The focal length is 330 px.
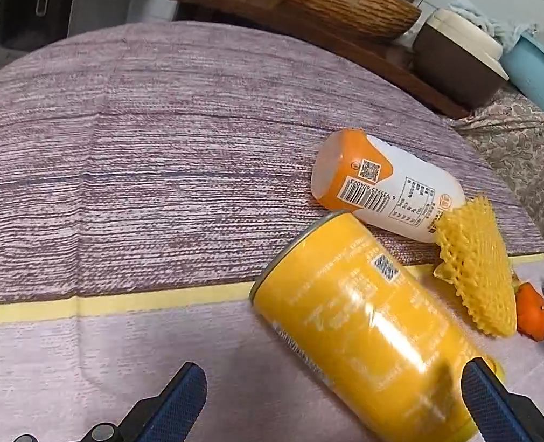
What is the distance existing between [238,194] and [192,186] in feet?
0.10

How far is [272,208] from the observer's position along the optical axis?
8.84 inches

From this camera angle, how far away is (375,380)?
0.369 ft

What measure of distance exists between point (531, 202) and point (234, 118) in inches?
33.33

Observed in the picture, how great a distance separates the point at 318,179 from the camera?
0.23 meters

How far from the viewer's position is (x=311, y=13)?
2.207 ft

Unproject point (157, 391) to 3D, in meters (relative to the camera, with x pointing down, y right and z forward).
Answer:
(0.074, -0.055, 0.129)

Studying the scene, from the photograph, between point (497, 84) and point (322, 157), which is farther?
point (497, 84)

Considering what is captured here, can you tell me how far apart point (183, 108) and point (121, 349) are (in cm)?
20.5

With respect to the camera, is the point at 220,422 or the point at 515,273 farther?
the point at 515,273

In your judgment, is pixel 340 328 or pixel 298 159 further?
pixel 298 159

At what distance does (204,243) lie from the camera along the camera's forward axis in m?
0.19

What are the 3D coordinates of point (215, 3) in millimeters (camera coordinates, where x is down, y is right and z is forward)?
(-525, -160, 666)

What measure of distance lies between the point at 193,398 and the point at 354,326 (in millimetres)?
65

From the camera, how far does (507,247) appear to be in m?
0.31

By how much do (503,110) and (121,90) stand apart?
0.78 meters

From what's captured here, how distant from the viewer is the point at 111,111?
242mm

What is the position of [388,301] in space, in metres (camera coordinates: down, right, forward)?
(0.031, 0.045, 0.119)

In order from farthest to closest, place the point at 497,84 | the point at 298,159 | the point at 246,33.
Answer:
the point at 497,84 > the point at 246,33 > the point at 298,159

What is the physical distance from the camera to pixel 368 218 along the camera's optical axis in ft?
0.71

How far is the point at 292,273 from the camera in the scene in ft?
0.42

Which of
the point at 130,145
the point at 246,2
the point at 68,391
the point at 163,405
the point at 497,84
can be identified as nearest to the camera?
the point at 163,405

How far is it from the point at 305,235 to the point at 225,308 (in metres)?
0.07
